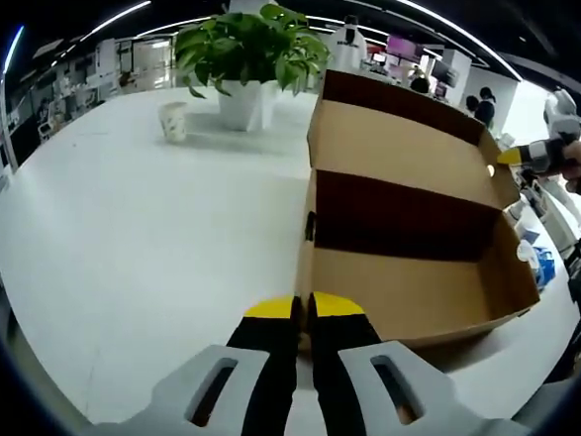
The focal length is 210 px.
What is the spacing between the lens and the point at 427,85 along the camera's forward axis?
1.738 m

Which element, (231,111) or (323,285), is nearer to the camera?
(323,285)

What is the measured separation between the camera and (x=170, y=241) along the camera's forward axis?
0.751 ft

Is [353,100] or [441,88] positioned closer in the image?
[353,100]

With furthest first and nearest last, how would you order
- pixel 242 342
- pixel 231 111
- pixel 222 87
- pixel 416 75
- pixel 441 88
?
pixel 441 88
pixel 416 75
pixel 231 111
pixel 222 87
pixel 242 342

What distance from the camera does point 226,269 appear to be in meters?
0.215

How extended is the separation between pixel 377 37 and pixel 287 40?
6687 millimetres

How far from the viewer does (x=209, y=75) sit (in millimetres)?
354

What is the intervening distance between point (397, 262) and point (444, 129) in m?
0.220

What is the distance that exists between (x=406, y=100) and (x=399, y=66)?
2989mm

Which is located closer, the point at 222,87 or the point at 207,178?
the point at 207,178

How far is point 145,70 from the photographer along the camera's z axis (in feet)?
10.508

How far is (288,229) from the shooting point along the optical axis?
26.6 cm

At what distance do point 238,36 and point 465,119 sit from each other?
0.442 metres

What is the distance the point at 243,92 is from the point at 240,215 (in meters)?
0.290

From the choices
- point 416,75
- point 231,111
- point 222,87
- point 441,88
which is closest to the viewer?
point 222,87

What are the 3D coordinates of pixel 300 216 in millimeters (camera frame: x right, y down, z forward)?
(13, -2, 284)

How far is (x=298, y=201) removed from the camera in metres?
0.306

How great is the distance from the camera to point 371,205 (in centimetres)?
21.3

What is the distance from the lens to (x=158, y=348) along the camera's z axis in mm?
140

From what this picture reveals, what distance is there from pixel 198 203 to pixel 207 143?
0.651ft

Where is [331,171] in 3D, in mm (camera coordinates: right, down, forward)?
(39, -45, 199)

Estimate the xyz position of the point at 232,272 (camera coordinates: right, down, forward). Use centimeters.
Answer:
(-6.3, 5.8, 21.4)
